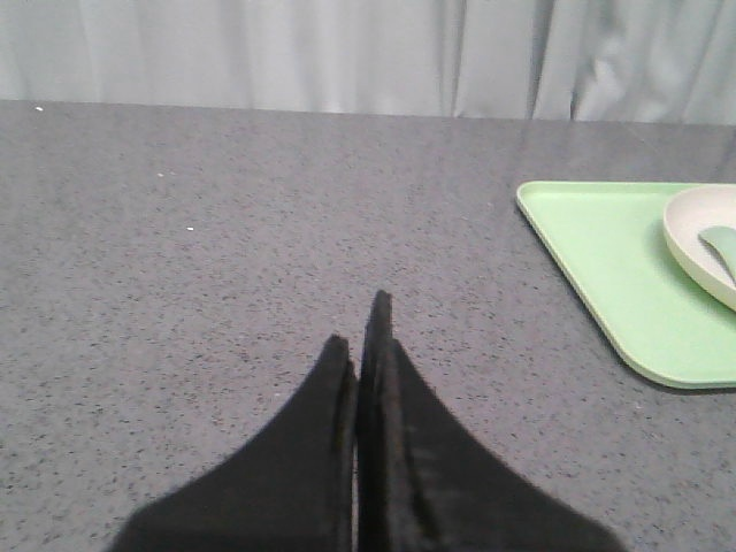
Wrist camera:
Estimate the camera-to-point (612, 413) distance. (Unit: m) 0.347
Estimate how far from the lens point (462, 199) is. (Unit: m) 0.563
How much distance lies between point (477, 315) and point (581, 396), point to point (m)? 0.090
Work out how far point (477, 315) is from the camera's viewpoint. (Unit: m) 0.414
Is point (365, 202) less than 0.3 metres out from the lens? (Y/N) N
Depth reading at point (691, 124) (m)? 0.796
